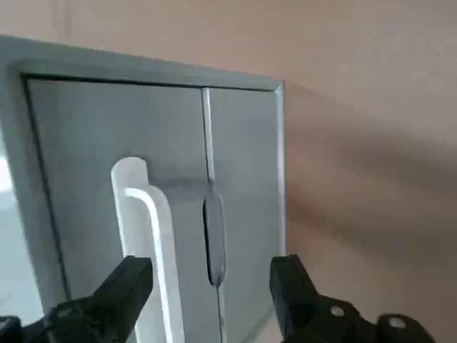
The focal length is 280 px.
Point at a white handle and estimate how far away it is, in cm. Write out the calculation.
Location: (145, 226)
Edge pixels: (123, 254), (174, 247)
Size in the image = √((174 - 123)² + (254 - 247)²) = 51 px
True size ≈ 3.9 cm
Depth = focal length · true size / size in the image = 280 · 3.9 / 51 = 21.4 cm
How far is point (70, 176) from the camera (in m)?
0.170
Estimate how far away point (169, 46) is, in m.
0.491
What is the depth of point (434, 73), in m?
0.289
